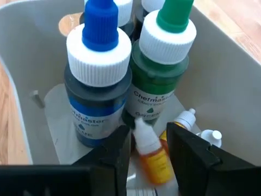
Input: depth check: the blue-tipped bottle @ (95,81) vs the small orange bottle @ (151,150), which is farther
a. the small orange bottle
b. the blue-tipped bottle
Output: a
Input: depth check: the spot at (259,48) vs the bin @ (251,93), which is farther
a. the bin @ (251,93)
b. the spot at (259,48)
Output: b
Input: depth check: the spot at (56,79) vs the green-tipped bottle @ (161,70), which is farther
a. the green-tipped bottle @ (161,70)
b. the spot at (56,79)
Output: b
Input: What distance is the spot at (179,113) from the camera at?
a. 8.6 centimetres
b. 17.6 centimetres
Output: b
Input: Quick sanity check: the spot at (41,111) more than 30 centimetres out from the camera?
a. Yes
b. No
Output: b
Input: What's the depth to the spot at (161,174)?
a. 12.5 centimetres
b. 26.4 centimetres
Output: a
